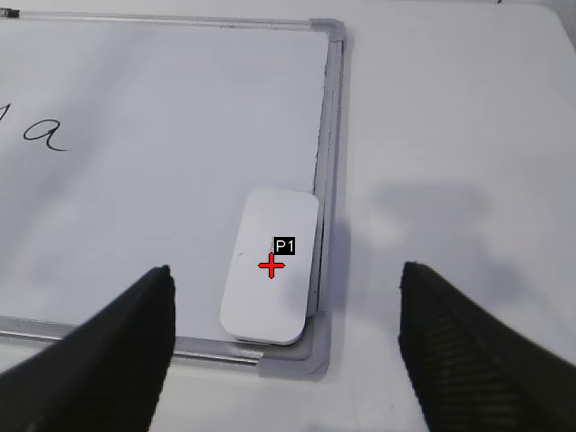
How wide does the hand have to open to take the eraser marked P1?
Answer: roughly 6.1 centimeters
